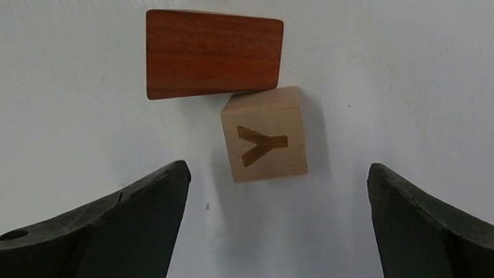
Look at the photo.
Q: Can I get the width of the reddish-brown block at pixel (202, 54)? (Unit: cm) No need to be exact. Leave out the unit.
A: 3
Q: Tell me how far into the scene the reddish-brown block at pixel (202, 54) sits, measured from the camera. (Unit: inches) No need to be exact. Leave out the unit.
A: 5
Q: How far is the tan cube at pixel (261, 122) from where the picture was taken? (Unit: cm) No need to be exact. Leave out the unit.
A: 14
